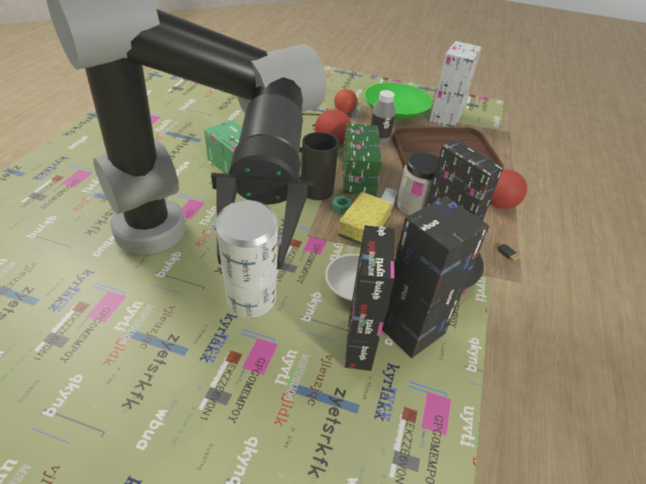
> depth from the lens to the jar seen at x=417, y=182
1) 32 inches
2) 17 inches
1) 32 inches
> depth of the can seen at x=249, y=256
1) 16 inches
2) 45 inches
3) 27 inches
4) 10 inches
1) 16 inches
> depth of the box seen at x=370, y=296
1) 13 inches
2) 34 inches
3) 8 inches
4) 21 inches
4) 21 inches
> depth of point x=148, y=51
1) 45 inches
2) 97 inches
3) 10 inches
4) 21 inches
4) 21 inches
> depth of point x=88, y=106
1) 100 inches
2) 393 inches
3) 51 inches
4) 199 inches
1) 100 inches
